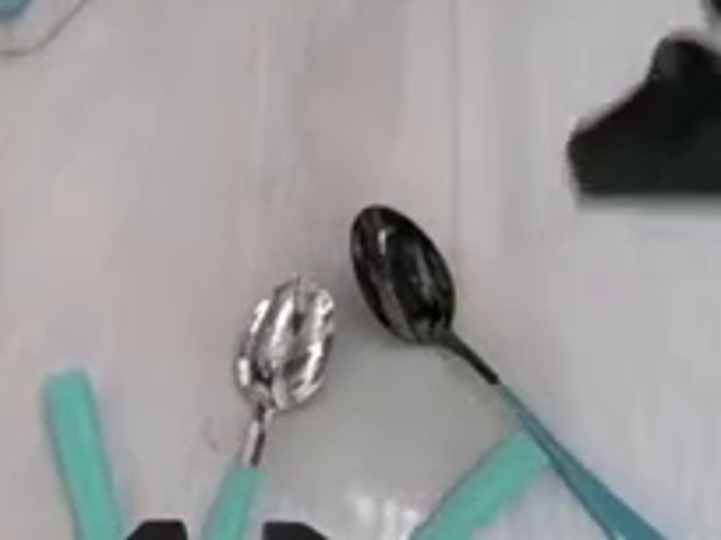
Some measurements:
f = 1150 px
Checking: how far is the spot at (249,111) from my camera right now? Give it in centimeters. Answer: around 54.2 cm
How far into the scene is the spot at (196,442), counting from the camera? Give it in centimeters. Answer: around 47.8 cm
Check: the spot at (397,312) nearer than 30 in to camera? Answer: yes
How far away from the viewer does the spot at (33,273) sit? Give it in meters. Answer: around 0.489 m
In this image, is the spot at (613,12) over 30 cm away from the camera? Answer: yes
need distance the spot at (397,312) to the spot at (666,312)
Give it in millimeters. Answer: around 130 mm
